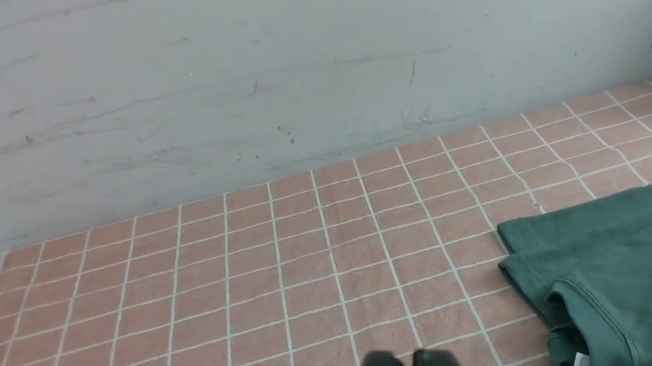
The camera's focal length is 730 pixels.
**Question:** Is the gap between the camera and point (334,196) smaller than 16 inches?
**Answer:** nope

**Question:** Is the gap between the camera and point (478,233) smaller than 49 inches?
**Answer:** yep

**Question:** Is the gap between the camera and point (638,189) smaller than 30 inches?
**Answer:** yep

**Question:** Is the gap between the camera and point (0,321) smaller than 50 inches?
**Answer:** yep

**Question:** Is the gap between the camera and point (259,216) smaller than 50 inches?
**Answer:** yep

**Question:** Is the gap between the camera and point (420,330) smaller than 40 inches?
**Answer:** yep

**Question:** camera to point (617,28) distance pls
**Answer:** 30.5 inches

